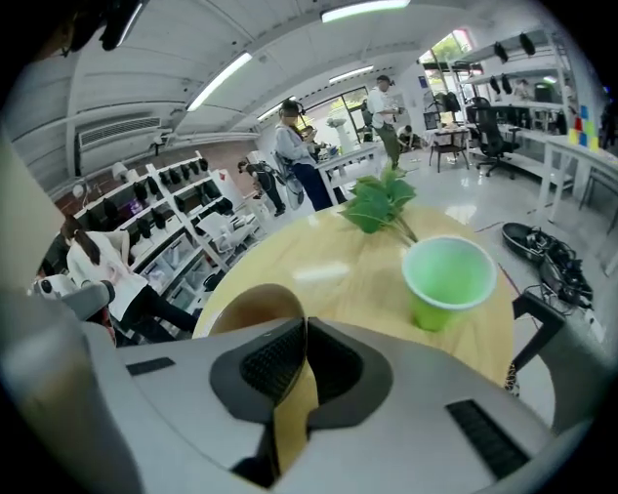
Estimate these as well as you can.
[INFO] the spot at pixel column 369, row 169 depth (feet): 4
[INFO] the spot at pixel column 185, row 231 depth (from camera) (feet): 6
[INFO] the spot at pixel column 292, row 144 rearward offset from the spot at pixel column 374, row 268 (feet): 3
